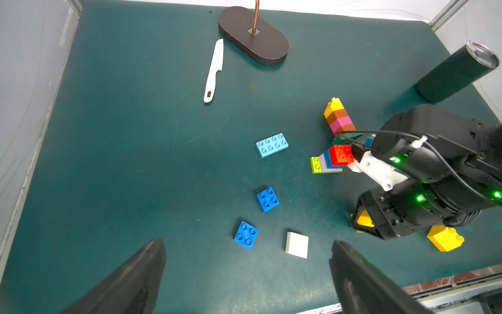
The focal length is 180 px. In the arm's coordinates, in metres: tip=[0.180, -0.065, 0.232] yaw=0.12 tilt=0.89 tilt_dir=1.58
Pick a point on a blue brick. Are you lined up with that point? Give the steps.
Blue brick: at (267, 199)
Where the gripper would land if lowered straight down: (231, 239)
Error right in the picture ≈ 0.063 m
Error up in the picture ≈ 0.063 m
Picture right, in the arm's axes = (cos(yaw), sin(yaw)) = (cos(0.12), sin(0.12)) = (0.993, 0.120)
Picture up, in the arm's axes = (-sin(yaw), cos(yaw)) = (-0.120, 0.993)
Move = error right * picture right + error up * picture up = 0.063 * (0.993, 0.120) + 0.063 * (-0.120, 0.993) = (0.055, 0.070) m
Goal = tip + move = (0.180, -0.065) + (0.055, 0.070) = (0.235, 0.005) m
Distance to move = sqrt(0.055^2 + 0.070^2) = 0.089 m
Lined up (within 0.02 m)? 0.089 >= 0.02, so no
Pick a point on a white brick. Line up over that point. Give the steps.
White brick: at (297, 245)
Where the gripper would land if lowered straight down: (231, 239)
Error right in the picture ≈ 0.111 m
Error up in the picture ≈ -0.007 m
Picture right, in the arm's axes = (cos(yaw), sin(yaw)) = (cos(0.12), sin(0.12)) = (0.993, 0.120)
Picture up, in the arm's axes = (-sin(yaw), cos(yaw)) = (-0.120, 0.993)
Move = error right * picture right + error up * picture up = 0.111 * (0.993, 0.120) + (-0.007) * (-0.120, 0.993) = (0.111, 0.006) m
Goal = tip + move = (0.180, -0.065) + (0.111, 0.006) = (0.291, -0.059) m
Distance to move = sqrt(0.111^2 + 0.006^2) = 0.111 m
Lined up before moving (within 0.02 m)? 0.111 >= 0.02, so no
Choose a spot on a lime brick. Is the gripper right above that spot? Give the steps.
Lime brick: at (315, 164)
Where the gripper would land if lowered straight down: (231, 239)
Error right in the picture ≈ 0.169 m
Error up in the picture ≈ 0.133 m
Picture right, in the arm's axes = (cos(yaw), sin(yaw)) = (cos(0.12), sin(0.12)) = (0.993, 0.120)
Picture up, in the arm's axes = (-sin(yaw), cos(yaw)) = (-0.120, 0.993)
Move = error right * picture right + error up * picture up = 0.169 * (0.993, 0.120) + 0.133 * (-0.120, 0.993) = (0.152, 0.152) m
Goal = tip + move = (0.180, -0.065) + (0.152, 0.152) = (0.332, 0.087) m
Distance to move = sqrt(0.152^2 + 0.152^2) = 0.215 m
Lined up (within 0.02 m)? 0.215 >= 0.02, so no
